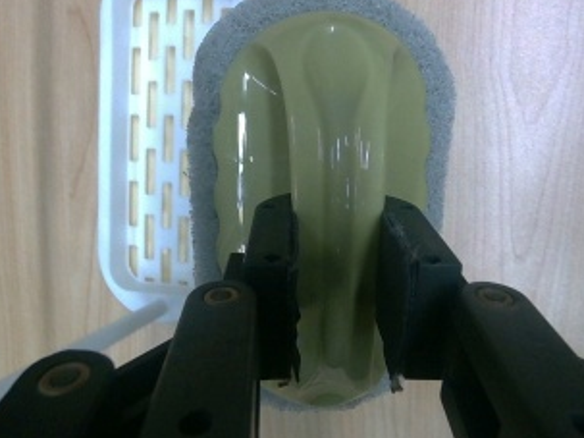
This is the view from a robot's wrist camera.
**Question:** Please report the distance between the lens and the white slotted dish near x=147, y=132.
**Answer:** 0.205 metres

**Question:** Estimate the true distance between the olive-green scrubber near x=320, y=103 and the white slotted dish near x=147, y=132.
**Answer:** 0.137 metres

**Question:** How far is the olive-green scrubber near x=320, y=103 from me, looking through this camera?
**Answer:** 0.092 metres

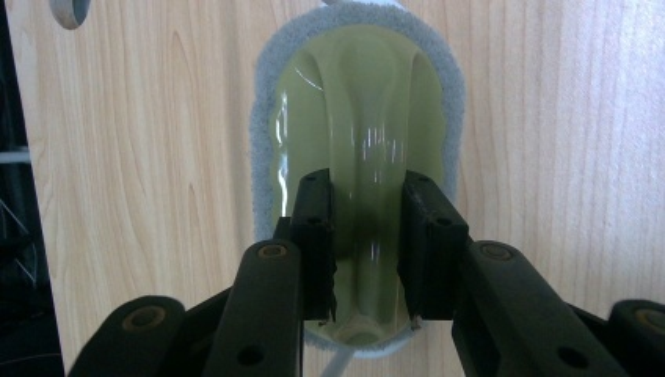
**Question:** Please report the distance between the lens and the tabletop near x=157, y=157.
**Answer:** 0.239 metres

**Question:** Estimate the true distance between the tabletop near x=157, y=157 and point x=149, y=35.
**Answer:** 0.081 metres

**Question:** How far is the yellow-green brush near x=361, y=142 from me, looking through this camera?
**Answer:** 0.094 metres

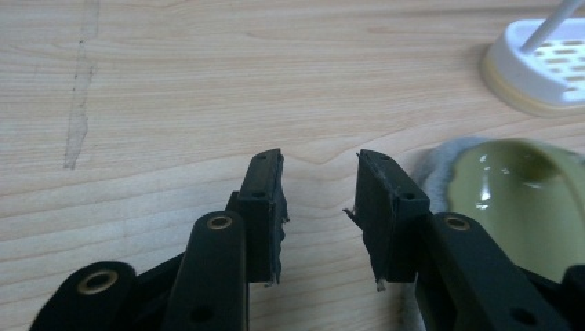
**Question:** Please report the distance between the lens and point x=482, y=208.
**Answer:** 0.138 metres

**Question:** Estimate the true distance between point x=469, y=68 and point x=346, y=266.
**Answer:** 0.176 metres

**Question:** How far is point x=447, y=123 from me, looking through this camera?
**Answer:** 0.184 metres

